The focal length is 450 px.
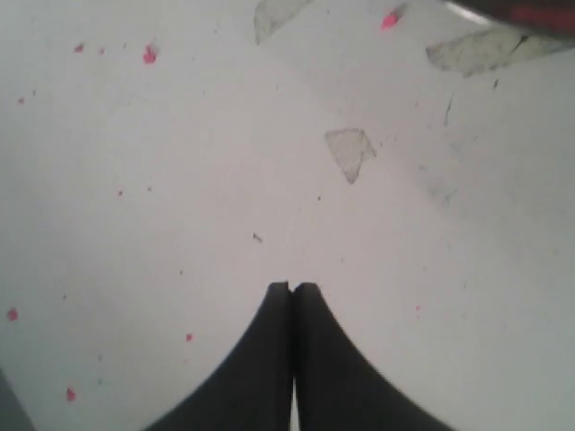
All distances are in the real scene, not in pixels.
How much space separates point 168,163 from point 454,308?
7.45 inches

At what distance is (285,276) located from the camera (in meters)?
0.263

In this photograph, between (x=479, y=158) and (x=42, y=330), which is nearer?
(x=479, y=158)

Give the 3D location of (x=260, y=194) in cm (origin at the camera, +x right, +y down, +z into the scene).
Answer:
(-1.6, -1.2, 26.9)

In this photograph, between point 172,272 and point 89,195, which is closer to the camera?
point 172,272

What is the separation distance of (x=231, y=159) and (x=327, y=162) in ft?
0.199

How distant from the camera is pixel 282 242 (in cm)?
26.4

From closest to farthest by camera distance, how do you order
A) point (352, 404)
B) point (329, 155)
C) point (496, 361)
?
point (352, 404)
point (496, 361)
point (329, 155)

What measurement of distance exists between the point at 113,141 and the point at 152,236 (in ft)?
0.234

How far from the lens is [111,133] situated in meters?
0.307

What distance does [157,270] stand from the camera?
29.2 cm

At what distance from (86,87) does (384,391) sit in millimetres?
311

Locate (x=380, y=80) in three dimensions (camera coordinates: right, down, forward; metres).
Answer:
(0.051, -0.074, 0.247)

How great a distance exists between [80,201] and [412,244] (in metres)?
0.222

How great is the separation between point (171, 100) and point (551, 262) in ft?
0.766

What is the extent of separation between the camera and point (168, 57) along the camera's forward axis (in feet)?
0.962

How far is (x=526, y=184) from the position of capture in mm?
222

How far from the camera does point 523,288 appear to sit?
0.222m

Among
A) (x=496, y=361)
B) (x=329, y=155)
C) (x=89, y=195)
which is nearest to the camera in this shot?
(x=496, y=361)

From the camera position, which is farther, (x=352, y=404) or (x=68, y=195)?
(x=68, y=195)

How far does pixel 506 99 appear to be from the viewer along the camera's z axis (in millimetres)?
225

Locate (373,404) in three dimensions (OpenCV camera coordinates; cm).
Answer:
(1.2, 2.7, 6.7)

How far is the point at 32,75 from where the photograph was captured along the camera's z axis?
0.331 meters
